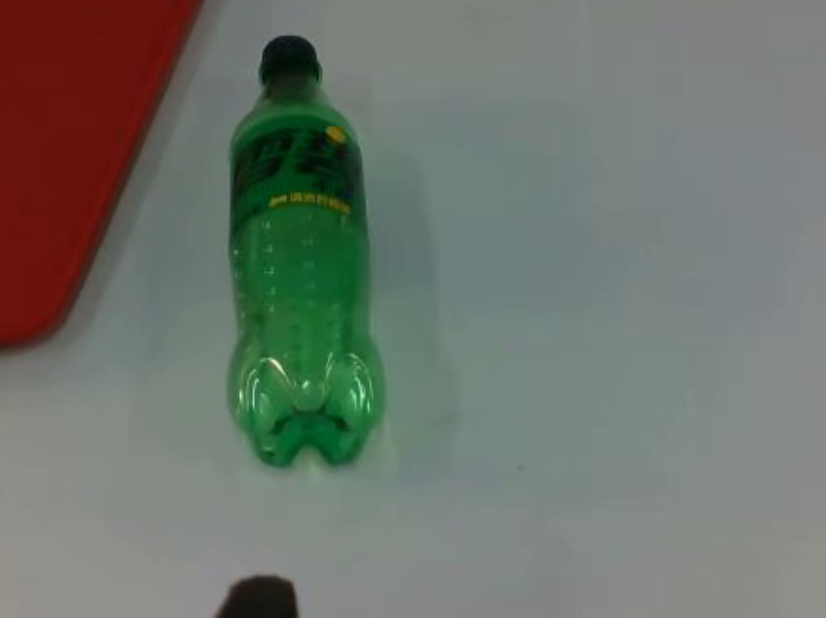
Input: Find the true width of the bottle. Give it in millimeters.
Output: ~58 millimetres
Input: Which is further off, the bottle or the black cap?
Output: the black cap
